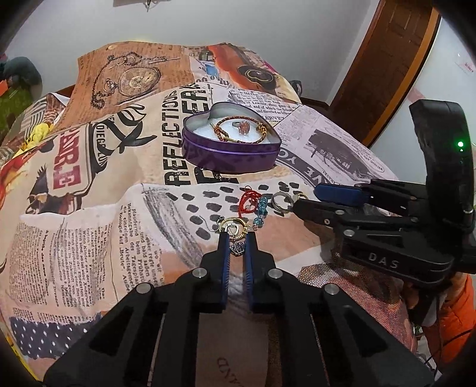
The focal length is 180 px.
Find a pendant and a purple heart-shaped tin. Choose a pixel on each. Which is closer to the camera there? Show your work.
Pendant: pixel (238, 247), depth ~ 12.4 cm
Purple heart-shaped tin: pixel (229, 156), depth ~ 16.5 cm
Depths: 12.4 < 16.5
Closer: pendant
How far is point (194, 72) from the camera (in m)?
0.403
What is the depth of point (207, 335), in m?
0.074
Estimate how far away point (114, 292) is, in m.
0.079
